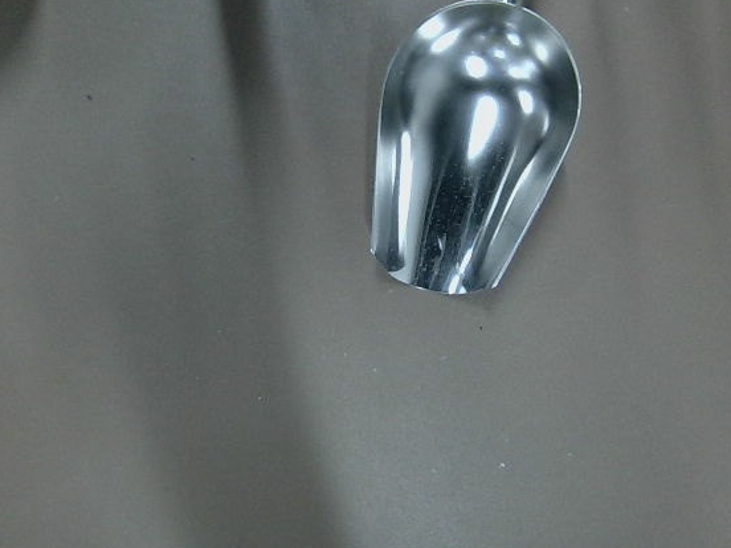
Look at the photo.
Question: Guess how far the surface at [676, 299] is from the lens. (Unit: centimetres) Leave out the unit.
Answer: 34

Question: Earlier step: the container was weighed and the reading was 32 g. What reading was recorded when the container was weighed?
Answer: 32 g

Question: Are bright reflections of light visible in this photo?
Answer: Yes, they are.

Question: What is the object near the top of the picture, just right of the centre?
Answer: It is a shiny metal scoop.

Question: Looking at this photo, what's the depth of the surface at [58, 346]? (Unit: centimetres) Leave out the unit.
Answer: 34

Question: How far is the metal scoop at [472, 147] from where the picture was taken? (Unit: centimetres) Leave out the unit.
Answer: 31

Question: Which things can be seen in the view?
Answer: A shiny metal scoop is visible on a plain grey-brown surface.

